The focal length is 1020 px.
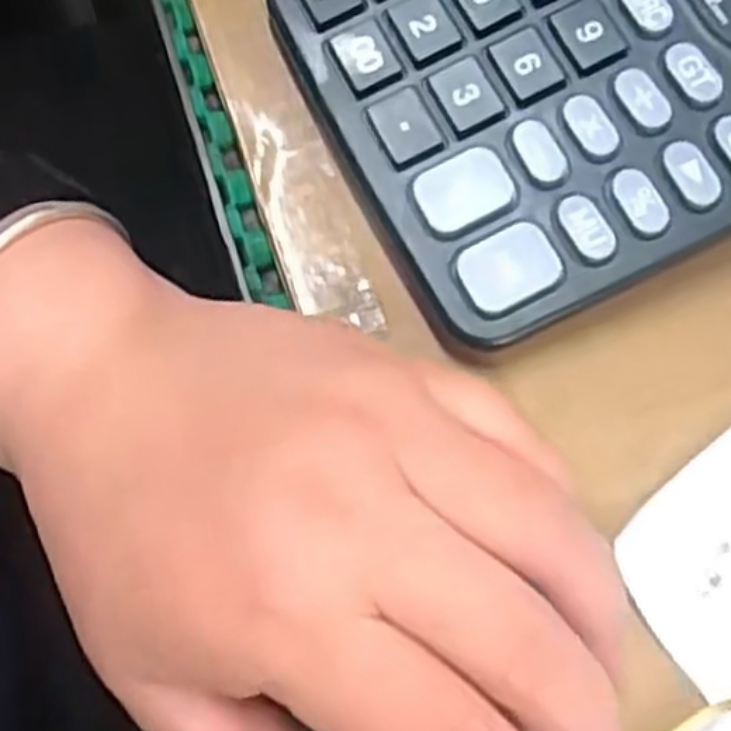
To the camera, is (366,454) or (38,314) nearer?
(366,454)

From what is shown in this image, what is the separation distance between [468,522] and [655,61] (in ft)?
0.404

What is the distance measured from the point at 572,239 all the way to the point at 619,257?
0.011 m

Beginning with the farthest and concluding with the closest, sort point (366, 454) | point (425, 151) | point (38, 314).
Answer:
point (425, 151)
point (38, 314)
point (366, 454)

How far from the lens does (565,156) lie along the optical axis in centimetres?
24.4

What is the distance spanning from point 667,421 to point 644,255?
0.134 feet

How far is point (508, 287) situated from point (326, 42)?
0.076m

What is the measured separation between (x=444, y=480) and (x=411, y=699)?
3.9 cm

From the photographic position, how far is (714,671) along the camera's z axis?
242mm

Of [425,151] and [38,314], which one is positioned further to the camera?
[425,151]

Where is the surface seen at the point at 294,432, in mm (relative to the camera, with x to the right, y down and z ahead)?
(-14, 12, 201)

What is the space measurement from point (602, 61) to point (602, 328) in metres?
0.065

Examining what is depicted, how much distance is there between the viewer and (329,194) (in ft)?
0.847

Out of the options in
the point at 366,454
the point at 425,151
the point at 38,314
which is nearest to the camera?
the point at 366,454

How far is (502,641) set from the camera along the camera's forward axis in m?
0.195

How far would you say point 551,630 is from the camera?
7.88 inches

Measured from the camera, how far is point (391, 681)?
190 mm

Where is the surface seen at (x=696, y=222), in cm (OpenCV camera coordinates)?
(7.6, -3.4, 24.1)

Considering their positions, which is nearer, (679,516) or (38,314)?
(38,314)

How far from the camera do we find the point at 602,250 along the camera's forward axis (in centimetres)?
24.0

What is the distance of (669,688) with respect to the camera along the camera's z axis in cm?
24.1

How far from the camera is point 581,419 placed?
24.9 cm

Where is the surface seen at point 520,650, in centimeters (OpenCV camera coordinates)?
(2.7, 5.0, 19.6)
